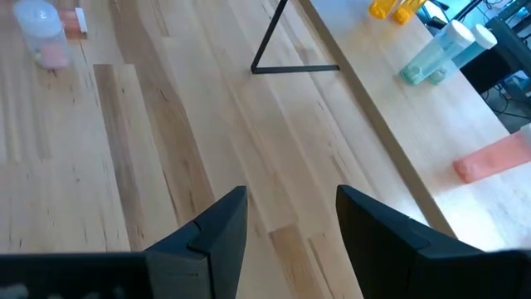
so is the white cap at (36, 12) more than 20 cm from the fingertips in a straight line or what? Return a boolean.
Answer: true
From the gripper's fingertips, is the orange bottle at (406, 13) farther than 20 cm away in a straight line? Return a boolean.
Answer: true
